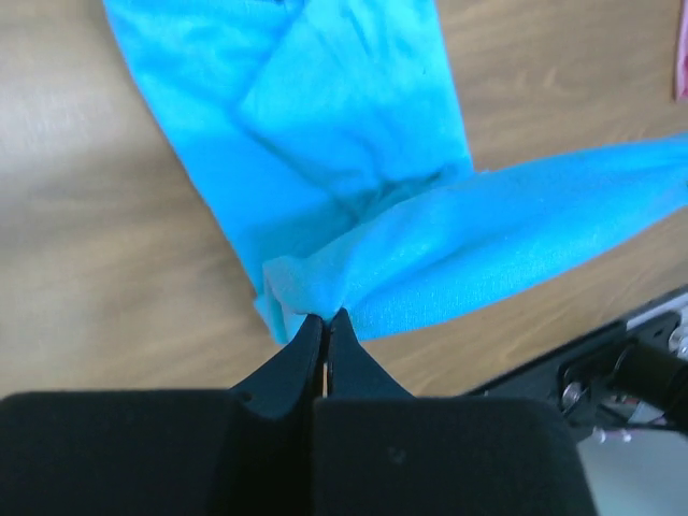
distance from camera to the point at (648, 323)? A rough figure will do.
48 centimeters.
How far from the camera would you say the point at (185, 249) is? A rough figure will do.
26 centimeters.
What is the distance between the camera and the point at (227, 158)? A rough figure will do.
25 centimeters.
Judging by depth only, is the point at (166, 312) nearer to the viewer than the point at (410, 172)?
Yes.
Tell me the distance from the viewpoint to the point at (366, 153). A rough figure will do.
28 centimeters.
